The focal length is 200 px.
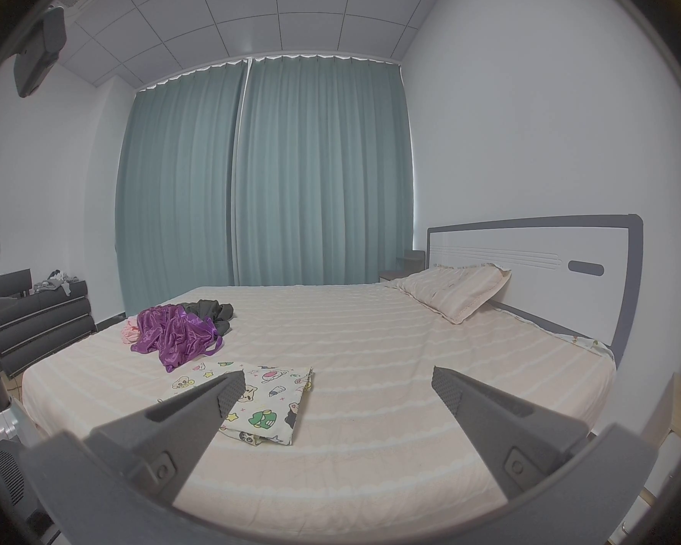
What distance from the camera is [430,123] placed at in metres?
1.38

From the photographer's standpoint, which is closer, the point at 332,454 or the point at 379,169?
the point at 332,454

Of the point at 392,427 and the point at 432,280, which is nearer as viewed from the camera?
the point at 392,427

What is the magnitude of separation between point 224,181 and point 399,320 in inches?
73.62

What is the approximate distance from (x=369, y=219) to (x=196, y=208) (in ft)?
5.50

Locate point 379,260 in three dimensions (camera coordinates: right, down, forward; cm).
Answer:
(39.0, -12.4, 196.2)

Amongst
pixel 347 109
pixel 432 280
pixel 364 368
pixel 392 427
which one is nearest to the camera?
pixel 392 427

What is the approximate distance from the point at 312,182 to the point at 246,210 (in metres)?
0.66

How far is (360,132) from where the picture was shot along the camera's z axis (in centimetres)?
169.4

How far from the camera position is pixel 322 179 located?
172.2cm

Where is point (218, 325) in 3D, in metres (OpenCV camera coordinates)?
(-0.455, 0.198, 0.652)

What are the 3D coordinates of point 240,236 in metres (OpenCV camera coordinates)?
(-0.914, -0.331, 1.677)

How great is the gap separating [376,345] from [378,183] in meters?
1.64

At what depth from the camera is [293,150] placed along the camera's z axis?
5.387 ft

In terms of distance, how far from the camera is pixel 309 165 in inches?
66.30

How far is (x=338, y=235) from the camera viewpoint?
181.7cm

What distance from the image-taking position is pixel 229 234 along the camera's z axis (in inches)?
66.10

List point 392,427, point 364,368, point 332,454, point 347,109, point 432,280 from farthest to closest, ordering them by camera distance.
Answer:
point 347,109, point 432,280, point 364,368, point 392,427, point 332,454

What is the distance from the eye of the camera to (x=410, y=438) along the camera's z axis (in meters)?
0.27

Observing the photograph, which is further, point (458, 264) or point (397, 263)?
point (397, 263)

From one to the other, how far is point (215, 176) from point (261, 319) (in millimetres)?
1579

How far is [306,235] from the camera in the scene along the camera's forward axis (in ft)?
5.83

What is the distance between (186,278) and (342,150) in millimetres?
1978
